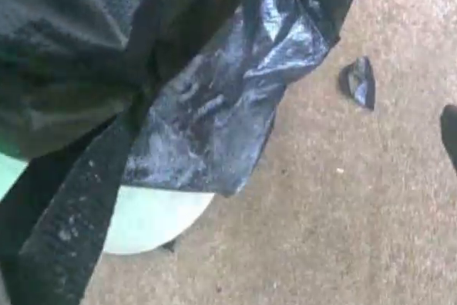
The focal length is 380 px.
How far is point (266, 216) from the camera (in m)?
0.378
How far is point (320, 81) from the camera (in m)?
0.421
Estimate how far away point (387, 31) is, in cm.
44.2
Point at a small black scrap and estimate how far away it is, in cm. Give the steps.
Position in the image: (357, 84)
Edges: (340, 89), (374, 81)
Span in the image = √((374 - 340)² + (89 - 81)²) = 35 px
Real span ≈ 3.9 cm
Depth = focal length × real span / span in the image = 380 × 3.9 / 35 = 42.3 cm
